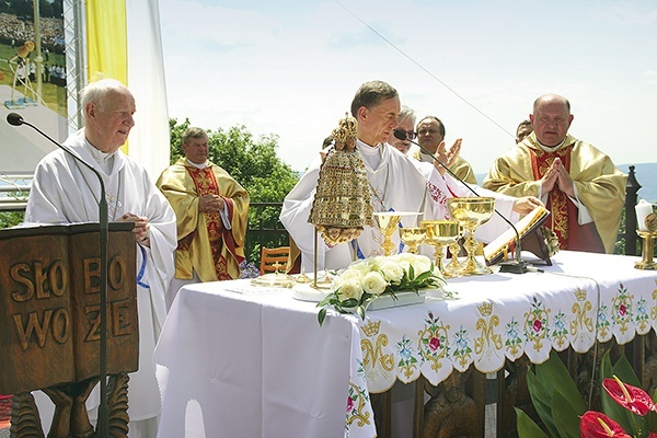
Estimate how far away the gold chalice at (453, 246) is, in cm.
387.5
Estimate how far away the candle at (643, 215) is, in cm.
411.7
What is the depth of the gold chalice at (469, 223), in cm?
382.4
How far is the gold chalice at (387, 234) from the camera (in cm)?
351.4
